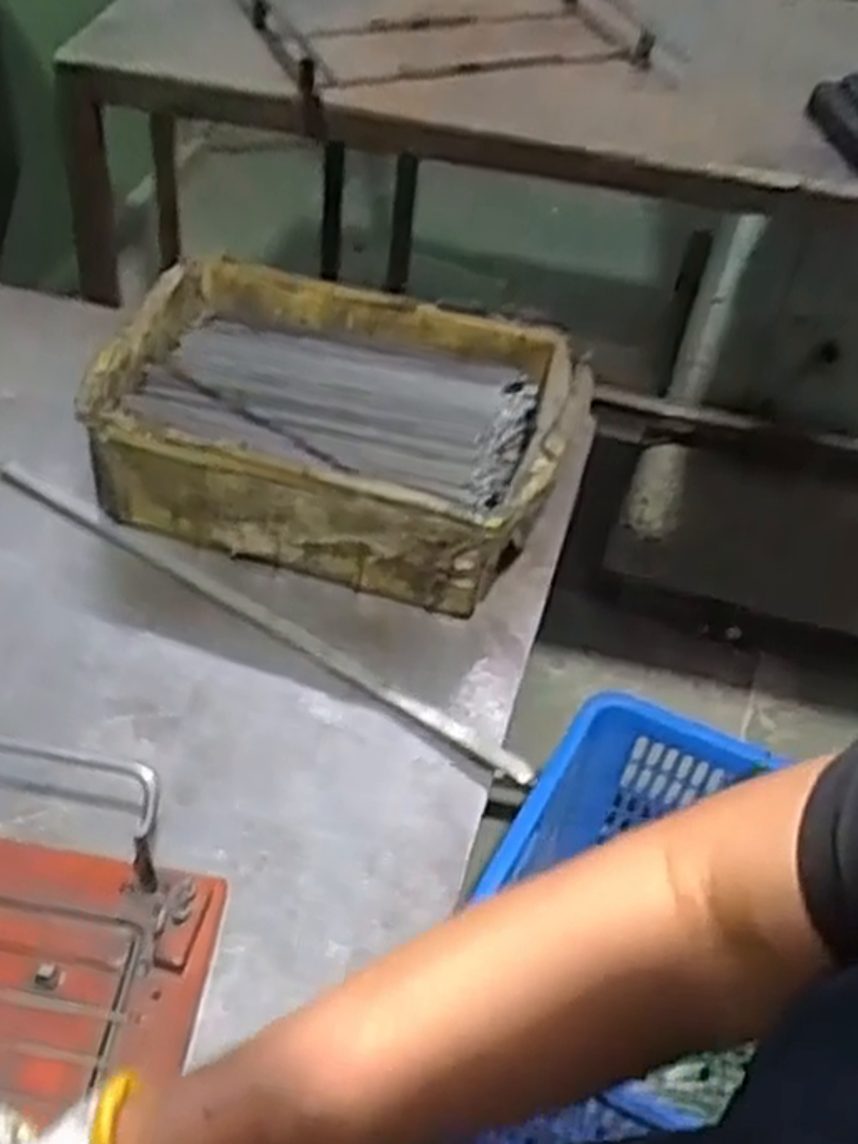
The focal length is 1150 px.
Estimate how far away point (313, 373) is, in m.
0.627
